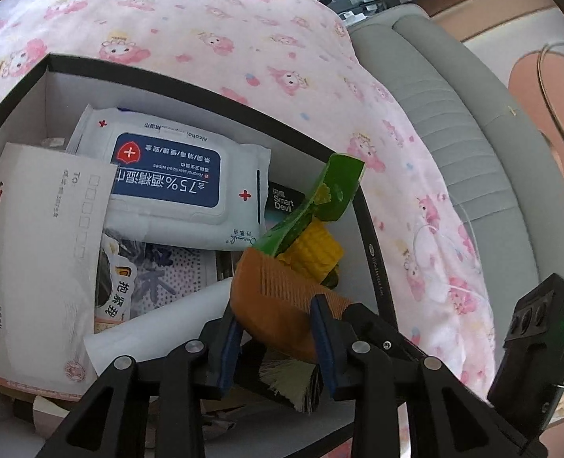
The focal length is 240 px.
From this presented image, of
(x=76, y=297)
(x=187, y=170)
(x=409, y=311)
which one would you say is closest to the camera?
(x=76, y=297)

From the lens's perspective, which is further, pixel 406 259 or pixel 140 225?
pixel 406 259

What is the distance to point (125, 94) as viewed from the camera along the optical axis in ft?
0.410

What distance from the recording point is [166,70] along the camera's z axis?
0.247 metres

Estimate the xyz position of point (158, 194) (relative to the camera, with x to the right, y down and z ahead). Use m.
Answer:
(-0.073, -0.021, 0.130)

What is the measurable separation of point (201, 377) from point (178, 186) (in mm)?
113

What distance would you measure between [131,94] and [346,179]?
0.536ft

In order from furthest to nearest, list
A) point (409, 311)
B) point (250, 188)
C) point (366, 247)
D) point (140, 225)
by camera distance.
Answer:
point (409, 311), point (366, 247), point (250, 188), point (140, 225)

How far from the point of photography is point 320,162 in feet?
0.765

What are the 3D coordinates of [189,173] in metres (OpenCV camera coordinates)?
(-0.060, -0.036, 0.146)

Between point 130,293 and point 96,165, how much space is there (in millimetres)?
79

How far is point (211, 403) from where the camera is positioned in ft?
0.451

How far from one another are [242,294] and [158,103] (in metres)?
0.145

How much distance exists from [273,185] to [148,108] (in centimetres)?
14.3

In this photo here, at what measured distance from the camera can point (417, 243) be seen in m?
0.384

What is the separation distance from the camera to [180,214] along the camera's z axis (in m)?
0.137

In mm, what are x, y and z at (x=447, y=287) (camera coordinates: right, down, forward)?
(331, 112, 392)

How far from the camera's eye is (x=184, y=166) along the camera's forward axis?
146mm

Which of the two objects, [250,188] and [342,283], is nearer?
[250,188]

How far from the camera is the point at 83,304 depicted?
0.290 feet

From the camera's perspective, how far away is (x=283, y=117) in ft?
1.100
